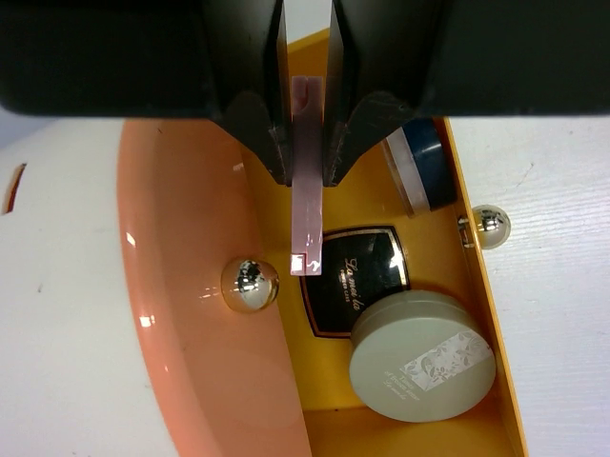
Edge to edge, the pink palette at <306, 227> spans 0.010 m.
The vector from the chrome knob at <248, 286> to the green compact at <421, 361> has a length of 0.104 m.
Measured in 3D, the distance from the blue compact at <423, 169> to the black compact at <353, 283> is 0.081 m.
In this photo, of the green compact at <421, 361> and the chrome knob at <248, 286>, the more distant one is the green compact.
